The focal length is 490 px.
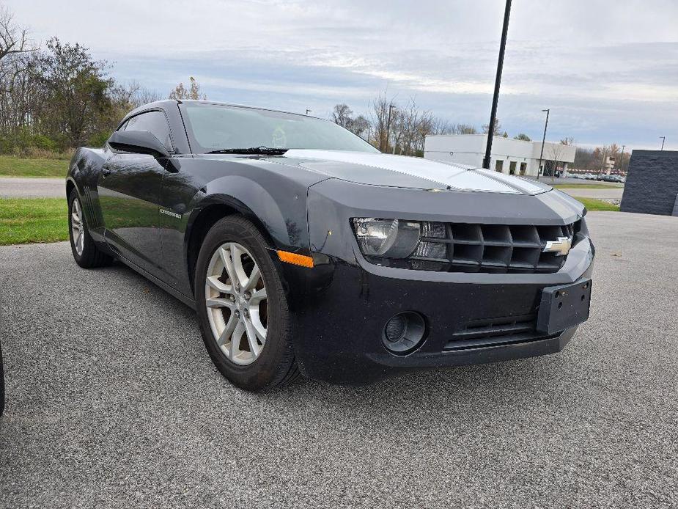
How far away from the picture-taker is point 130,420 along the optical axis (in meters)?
2.04

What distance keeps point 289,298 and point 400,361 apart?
0.50 meters

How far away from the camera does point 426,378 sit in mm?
2559

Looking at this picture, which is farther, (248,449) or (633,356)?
(633,356)

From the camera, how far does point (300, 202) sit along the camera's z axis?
1.96m

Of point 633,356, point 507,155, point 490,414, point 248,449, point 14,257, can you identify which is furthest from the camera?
point 507,155

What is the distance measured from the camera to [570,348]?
3.15 m

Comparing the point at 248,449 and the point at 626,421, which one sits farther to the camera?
the point at 626,421

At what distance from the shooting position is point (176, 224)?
2686mm

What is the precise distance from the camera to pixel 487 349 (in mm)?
2035

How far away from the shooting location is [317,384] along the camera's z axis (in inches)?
96.0

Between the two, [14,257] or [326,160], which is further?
[14,257]

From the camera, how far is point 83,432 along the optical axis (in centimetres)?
193

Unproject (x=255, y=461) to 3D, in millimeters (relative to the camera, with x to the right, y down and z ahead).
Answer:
(-306, 759, 1814)

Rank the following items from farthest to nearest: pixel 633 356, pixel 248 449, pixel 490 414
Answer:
pixel 633 356
pixel 490 414
pixel 248 449

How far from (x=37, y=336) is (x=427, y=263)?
233cm

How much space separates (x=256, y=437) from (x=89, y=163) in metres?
3.28

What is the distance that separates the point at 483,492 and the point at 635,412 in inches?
43.7

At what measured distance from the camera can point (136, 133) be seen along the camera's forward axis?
2936 mm

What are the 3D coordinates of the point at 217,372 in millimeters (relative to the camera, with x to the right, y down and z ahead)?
(-623, 603, 2535)

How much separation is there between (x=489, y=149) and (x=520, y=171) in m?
63.4

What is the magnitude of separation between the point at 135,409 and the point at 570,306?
1939mm

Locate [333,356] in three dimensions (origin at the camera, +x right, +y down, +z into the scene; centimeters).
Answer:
(-2, 40, 194)
